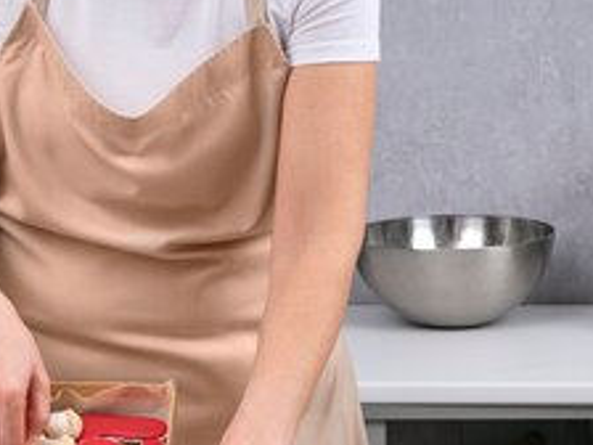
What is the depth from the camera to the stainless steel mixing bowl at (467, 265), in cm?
302.9
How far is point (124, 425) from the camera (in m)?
1.666
